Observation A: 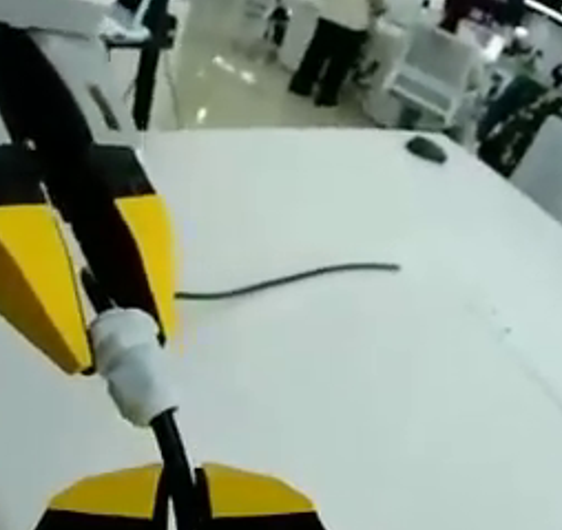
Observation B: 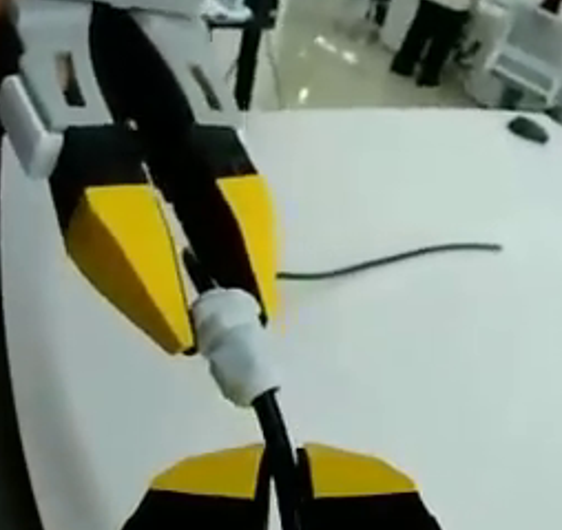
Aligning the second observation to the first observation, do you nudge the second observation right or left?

Left

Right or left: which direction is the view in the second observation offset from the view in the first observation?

Left

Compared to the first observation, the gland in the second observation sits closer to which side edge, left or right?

Right

